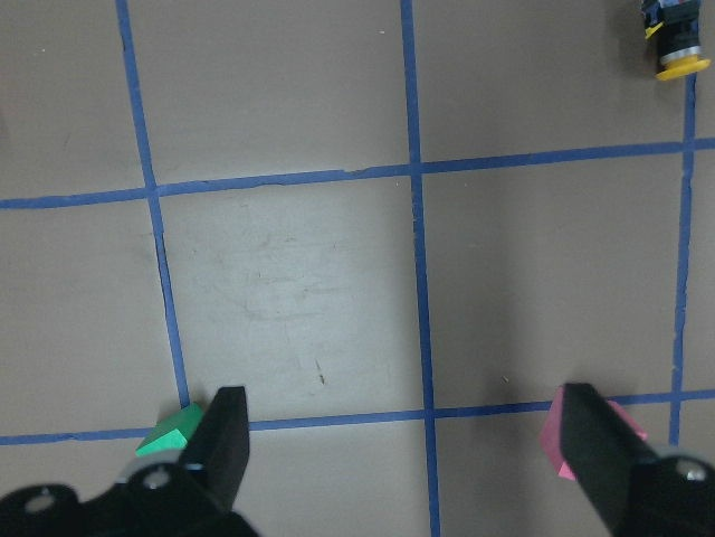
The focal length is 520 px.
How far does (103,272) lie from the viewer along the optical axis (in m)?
0.49

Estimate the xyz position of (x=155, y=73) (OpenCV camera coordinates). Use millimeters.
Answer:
(-182, -167, 450)

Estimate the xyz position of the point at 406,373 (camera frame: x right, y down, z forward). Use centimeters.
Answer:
(3.8, 10.3, 50.5)

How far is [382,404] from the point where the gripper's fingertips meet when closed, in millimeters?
366

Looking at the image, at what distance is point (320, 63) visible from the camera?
0.45 meters

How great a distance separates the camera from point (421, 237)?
0.48 metres

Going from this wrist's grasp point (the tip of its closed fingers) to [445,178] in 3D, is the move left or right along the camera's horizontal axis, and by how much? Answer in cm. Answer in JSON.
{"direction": "right", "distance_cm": 5.9}

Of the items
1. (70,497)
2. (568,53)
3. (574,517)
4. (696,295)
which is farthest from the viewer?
(574,517)

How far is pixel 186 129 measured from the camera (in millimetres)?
460

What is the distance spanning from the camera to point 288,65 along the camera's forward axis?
448mm

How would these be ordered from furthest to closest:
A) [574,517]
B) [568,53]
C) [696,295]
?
[574,517]
[696,295]
[568,53]

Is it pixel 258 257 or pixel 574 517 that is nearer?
pixel 258 257

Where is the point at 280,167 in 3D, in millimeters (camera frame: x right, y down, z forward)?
(-76, -89, 466)

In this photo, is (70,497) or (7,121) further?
(7,121)

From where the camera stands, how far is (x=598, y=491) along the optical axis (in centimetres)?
12.1

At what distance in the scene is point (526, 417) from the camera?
51.3cm

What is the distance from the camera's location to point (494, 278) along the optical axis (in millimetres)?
484

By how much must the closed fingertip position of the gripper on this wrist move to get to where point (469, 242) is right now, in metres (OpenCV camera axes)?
(0.083, -0.061, 0.318)

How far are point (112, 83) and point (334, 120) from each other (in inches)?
7.69

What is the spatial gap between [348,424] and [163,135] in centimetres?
32.1

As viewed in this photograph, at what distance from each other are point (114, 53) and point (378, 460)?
44.8 cm

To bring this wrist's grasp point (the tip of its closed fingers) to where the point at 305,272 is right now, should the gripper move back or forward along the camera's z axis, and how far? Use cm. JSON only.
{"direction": "forward", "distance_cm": 32.7}

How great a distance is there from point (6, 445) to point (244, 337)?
27.5 centimetres

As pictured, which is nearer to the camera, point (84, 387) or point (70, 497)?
point (70, 497)

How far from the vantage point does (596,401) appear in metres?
0.13

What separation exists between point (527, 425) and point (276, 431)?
24.9 cm

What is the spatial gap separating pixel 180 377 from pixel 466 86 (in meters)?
0.38
